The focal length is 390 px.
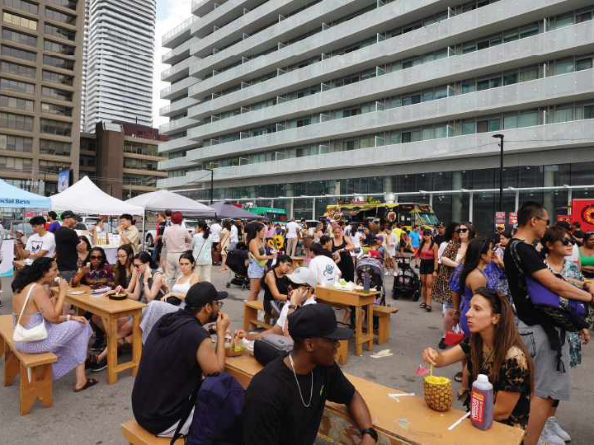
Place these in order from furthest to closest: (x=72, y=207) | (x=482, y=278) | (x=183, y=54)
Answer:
(x=183, y=54), (x=72, y=207), (x=482, y=278)

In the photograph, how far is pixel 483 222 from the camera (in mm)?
28071

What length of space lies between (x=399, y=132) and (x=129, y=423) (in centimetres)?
3178

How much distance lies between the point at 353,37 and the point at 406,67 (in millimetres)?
5918

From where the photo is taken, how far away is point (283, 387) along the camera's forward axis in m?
2.11

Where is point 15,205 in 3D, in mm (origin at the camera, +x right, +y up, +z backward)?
(-8991, 540, -12437)

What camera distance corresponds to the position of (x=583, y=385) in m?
5.04

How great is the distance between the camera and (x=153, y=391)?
9.07 feet

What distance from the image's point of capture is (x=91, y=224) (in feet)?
97.6

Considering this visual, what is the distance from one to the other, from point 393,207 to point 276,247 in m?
12.5

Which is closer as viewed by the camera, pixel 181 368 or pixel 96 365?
pixel 181 368

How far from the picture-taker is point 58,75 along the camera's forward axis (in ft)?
188

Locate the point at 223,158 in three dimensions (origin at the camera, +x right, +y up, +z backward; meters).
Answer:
(-8.89, 7.68, -47.08)

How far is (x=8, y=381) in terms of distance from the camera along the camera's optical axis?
4797 mm

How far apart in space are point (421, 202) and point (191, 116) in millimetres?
32220

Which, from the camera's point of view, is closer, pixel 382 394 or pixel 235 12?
pixel 382 394

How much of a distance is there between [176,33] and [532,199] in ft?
164

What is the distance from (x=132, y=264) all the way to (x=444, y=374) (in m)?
5.14

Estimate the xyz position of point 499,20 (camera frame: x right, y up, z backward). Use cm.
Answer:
(1310, 1311, -2552)

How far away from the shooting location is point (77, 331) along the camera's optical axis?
4.67 metres

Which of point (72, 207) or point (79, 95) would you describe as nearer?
point (72, 207)

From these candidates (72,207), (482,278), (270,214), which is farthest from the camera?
(270,214)

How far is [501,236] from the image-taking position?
769 cm
